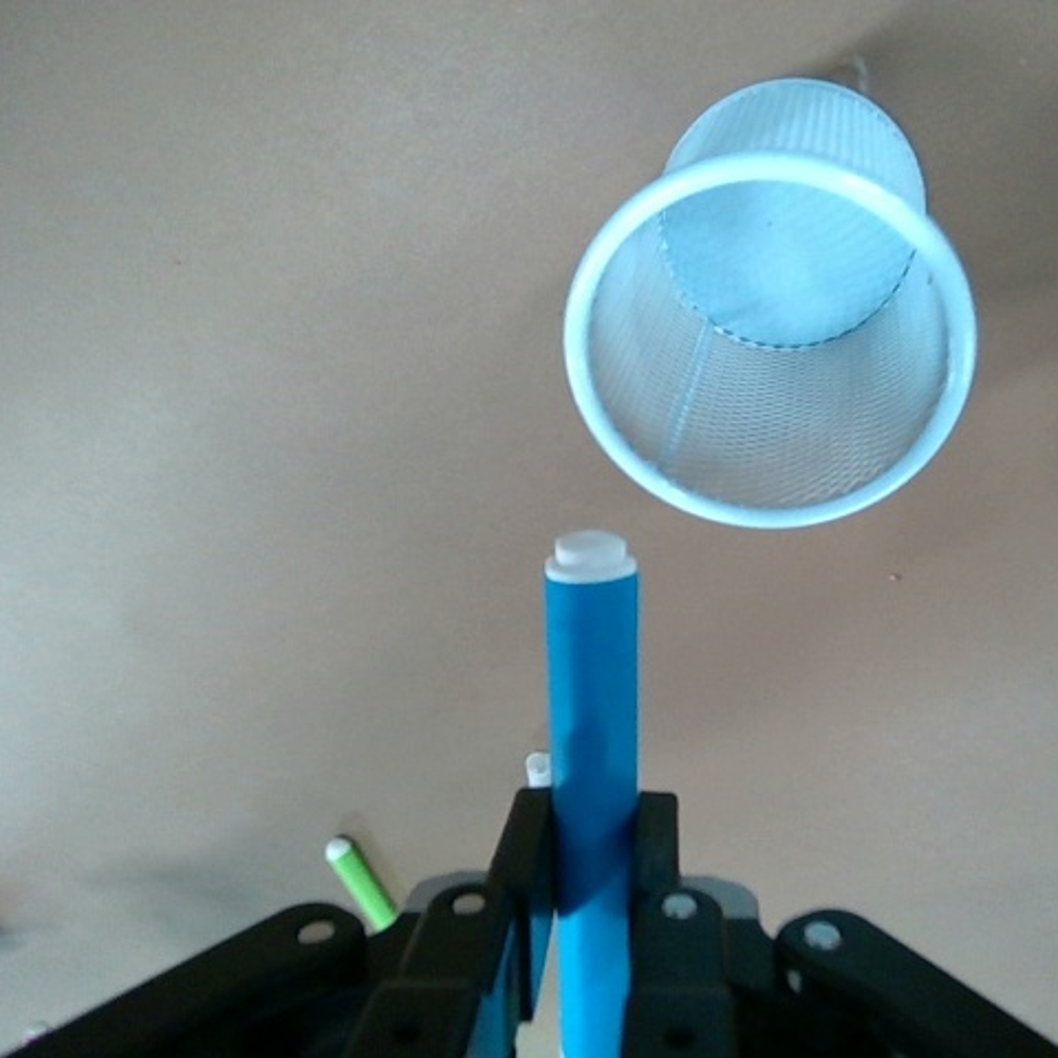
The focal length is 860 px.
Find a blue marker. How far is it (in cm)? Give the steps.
Pixel: (591, 574)
Opposite edges: (554, 794), (635, 794)
Size in pixels = 635 − 554 = 81 px
True size ≈ 1.4 cm
Depth = focal length × true size / size in pixels = 860 × 1.4 / 81 = 14.9 cm
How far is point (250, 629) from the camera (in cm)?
44.5
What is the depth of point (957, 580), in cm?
33.4
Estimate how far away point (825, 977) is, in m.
0.102
